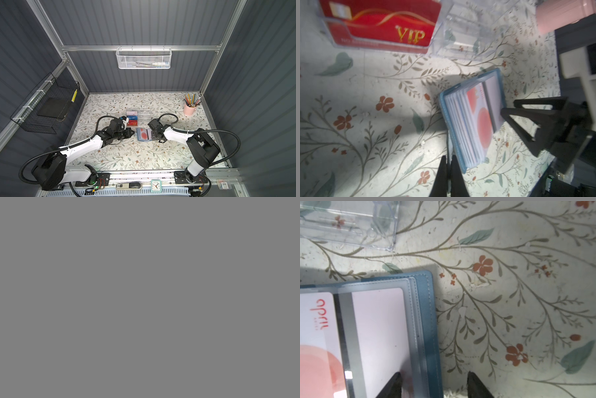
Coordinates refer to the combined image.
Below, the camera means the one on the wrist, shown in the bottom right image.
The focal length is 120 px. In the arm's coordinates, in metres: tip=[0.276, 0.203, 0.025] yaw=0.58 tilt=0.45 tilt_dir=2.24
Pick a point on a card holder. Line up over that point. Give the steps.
Card holder: at (430, 325)
Where the gripper would land: (434, 375)
Error right in the picture ≈ -0.003 m
Error up in the picture ≈ 0.038 m
Picture right, in the arm's axes = (cos(yaw), sin(yaw)) = (cos(0.58), sin(0.58)) = (0.836, 0.548)
Picture up, in the arm's axes = (-sin(yaw), cos(yaw)) = (-0.548, 0.836)
Move = error right × picture right + error up × picture up = -0.003 × (0.836, 0.548) + 0.038 × (-0.548, 0.836) = (-0.023, 0.030) m
New position = tip + move = (0.276, 0.203) + (-0.023, 0.030) = (0.253, 0.233) m
Length of the move = √((-0.023)² + 0.030²) = 0.038 m
Lined up to begin with (within 0.02 m)? 0.038 ≥ 0.02, so no
